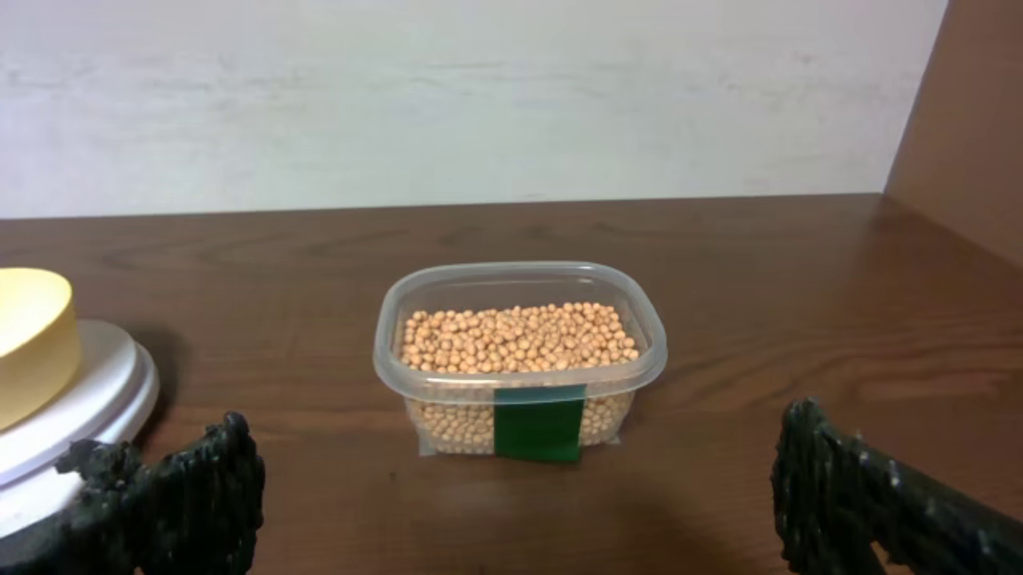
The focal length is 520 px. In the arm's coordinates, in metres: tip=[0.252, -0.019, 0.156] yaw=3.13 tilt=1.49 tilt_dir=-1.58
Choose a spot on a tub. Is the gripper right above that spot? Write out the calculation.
Tub: pixel (520, 388)
Going straight down, the gripper lands: below the picture
Error right in the picture ≈ 0.003 m
Error up in the picture ≈ 0.131 m
Picture right, in the arm's axes = (cos(yaw), sin(yaw)) = (cos(3.13), sin(3.13)) = (-1.000, 0.012)
Picture up, in the arm's axes = (-sin(yaw), cos(yaw)) = (-0.012, -1.000)
Move = error right × picture right + error up × picture up = 0.003 × (-1.000, 0.012) + 0.131 × (-0.012, -1.000) = (-0.005, -0.131) m
New position = tip + move = (0.252, -0.019) + (-0.005, -0.131) = (0.247, -0.150) m
Distance to move = √((-0.005)² + (-0.131)²) = 0.131 m
Lined up (within 0.02 m)? 0.131 ≥ 0.02, so no
